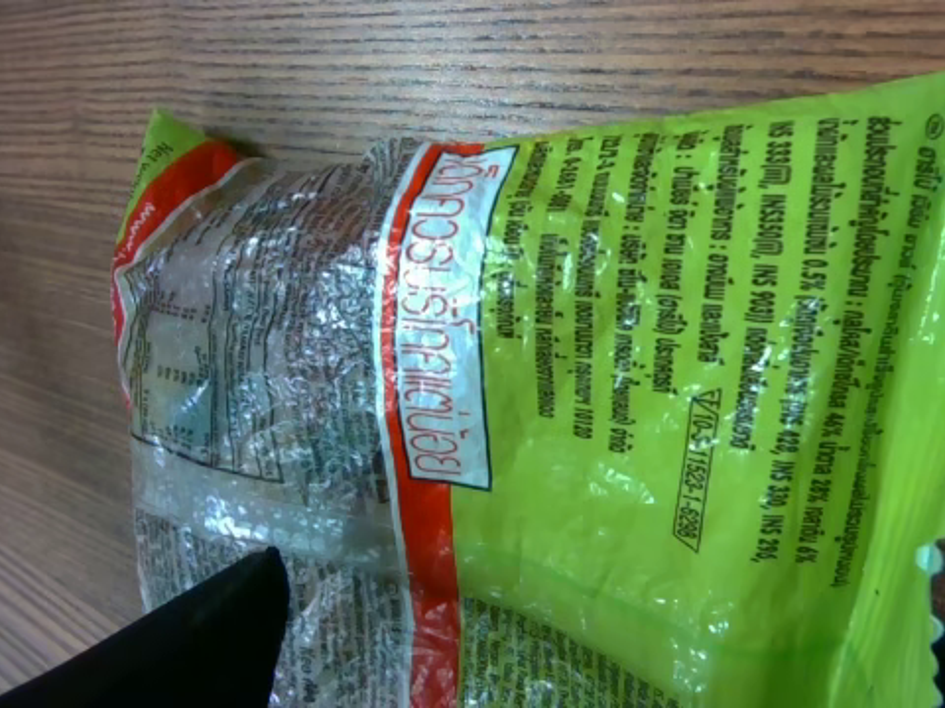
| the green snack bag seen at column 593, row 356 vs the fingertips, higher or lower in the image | higher |
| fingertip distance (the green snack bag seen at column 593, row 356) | 0.040 m |
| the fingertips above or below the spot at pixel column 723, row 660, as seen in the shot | above |
